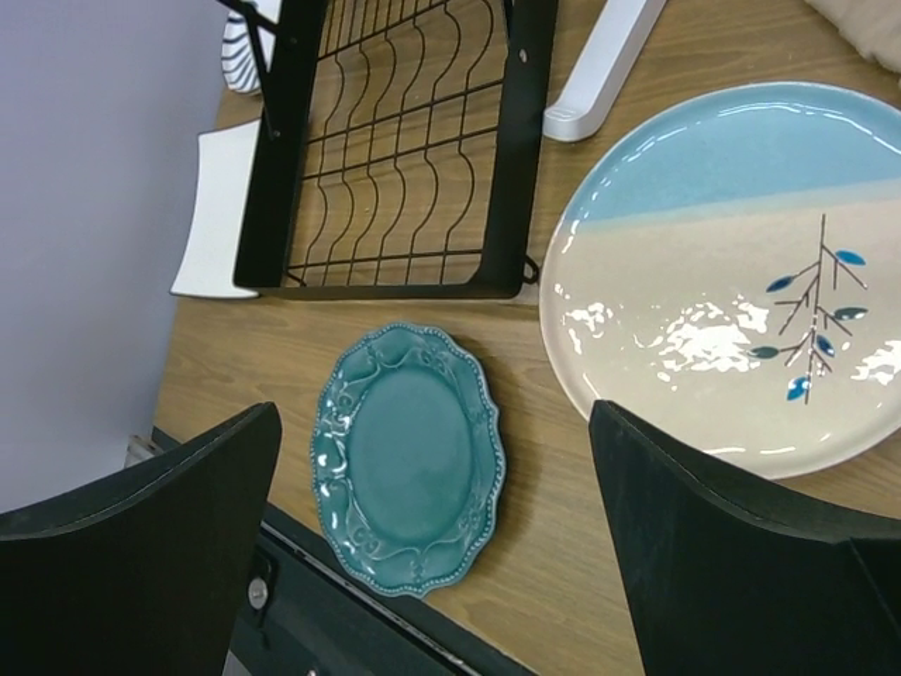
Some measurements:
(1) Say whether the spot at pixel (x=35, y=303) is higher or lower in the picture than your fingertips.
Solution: higher
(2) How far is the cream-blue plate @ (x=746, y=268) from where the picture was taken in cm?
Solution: 28.6
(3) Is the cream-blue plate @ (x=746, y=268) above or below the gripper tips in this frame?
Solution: above
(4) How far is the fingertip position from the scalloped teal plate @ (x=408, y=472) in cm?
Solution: 29.3
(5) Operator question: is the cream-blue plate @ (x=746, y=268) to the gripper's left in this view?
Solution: no
